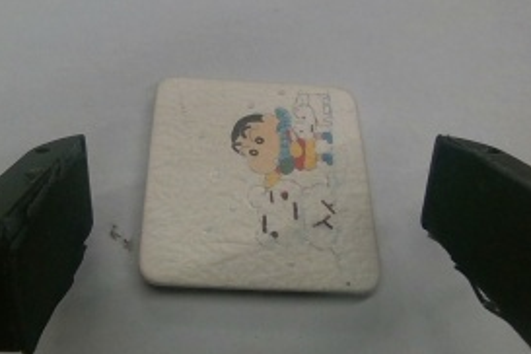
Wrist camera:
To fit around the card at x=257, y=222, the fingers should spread 6 cm.
